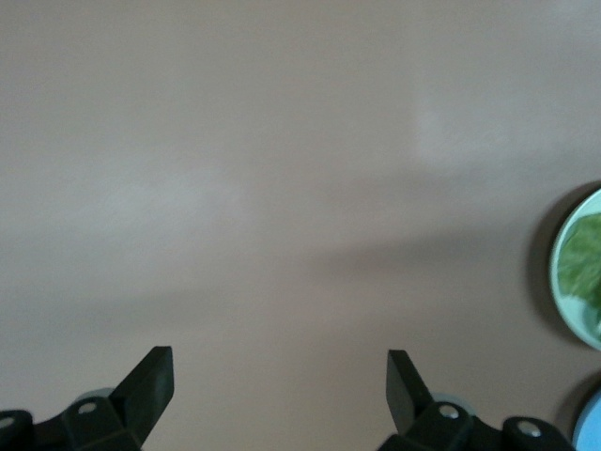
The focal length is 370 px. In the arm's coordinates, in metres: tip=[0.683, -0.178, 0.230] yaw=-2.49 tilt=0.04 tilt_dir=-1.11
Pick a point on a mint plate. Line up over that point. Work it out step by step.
Mint plate: at (563, 282)
Going straight down, the gripper lands at: (292, 276)
Offset right in the image ≈ 0.293 m
Offset up in the image ≈ -0.012 m
Image right, in the arm's axes = (cos(yaw), sin(yaw)) = (cos(-2.49), sin(-2.49)) = (-0.795, -0.606)
Image up, in the arm's axes = (-sin(yaw), cos(yaw)) = (0.606, -0.795)
Move = offset right · image right + offset up · image up = 0.293 · (-0.795, -0.606) + (-0.012) · (0.606, -0.795) = (-0.240, -0.168) m
New position = tip + move = (0.683, -0.178) + (-0.240, -0.168) = (0.443, -0.346) m
Length of the move = √((-0.240)² + (-0.168)²) = 0.293 m
Lined up before moving (within 0.02 m)? 0.293 ≥ 0.02, so no
